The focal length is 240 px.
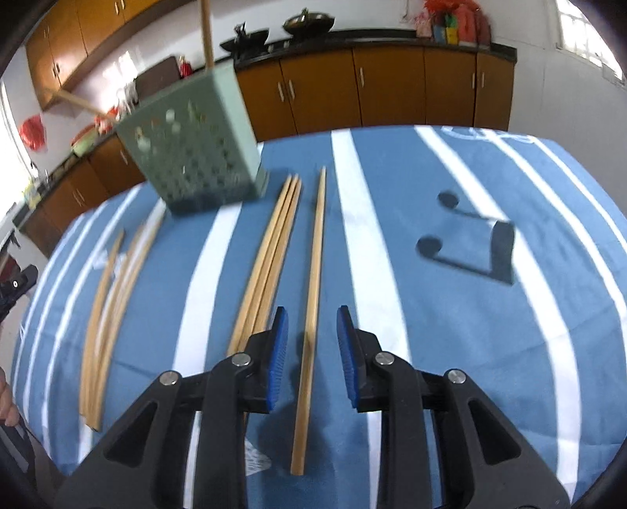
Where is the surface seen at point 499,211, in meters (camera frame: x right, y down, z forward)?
(0.180, -0.042, 0.178)

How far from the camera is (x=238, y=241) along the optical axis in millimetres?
210

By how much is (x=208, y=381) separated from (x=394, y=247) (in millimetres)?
154

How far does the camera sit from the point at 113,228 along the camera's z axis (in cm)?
30.0

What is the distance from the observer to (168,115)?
0.161 meters

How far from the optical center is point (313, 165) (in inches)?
10.77

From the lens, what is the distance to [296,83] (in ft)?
3.387

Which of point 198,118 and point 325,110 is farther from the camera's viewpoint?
point 325,110

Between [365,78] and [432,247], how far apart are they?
1289 millimetres

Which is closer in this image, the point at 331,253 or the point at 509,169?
the point at 331,253

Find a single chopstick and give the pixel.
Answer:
(314, 282)

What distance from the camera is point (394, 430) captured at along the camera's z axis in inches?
1.86

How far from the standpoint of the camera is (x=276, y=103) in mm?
1113

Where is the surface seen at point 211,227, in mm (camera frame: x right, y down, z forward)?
(-105, -29, 234)

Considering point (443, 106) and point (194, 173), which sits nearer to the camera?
point (194, 173)

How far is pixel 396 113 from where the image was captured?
1179 mm

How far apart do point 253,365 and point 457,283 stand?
14.0 cm

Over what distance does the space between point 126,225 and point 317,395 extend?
36.1cm
